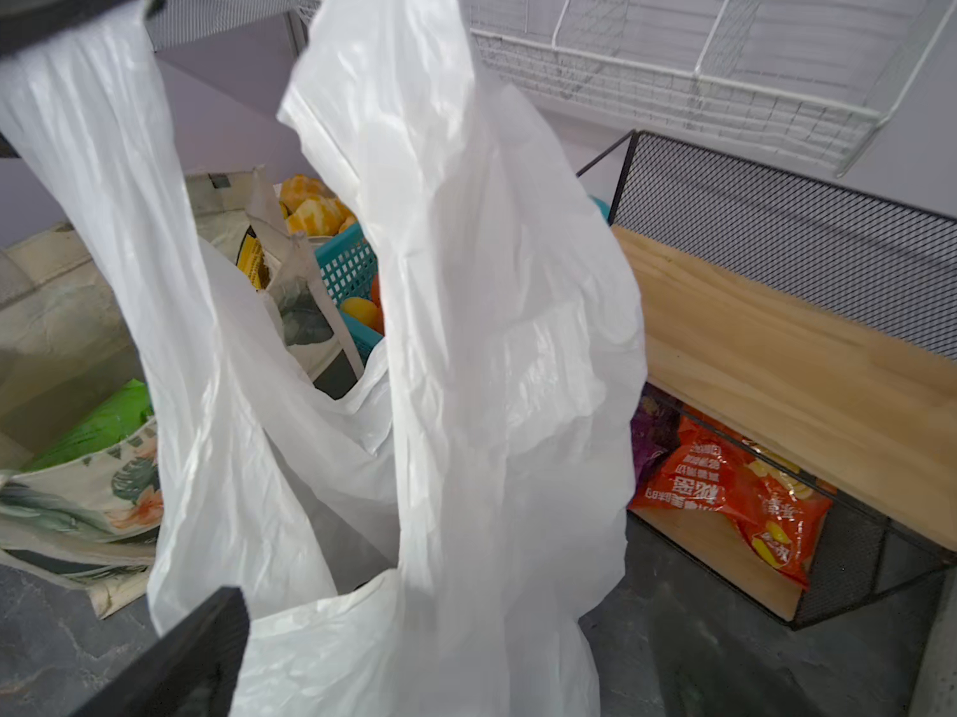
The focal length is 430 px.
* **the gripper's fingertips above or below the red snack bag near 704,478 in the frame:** below
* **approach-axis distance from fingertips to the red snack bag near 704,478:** 220 millimetres
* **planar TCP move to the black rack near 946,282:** 350 millimetres to the right; 4 millimetres up
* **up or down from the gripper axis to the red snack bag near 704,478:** down
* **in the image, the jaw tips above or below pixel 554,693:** above
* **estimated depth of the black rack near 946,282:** 296 millimetres
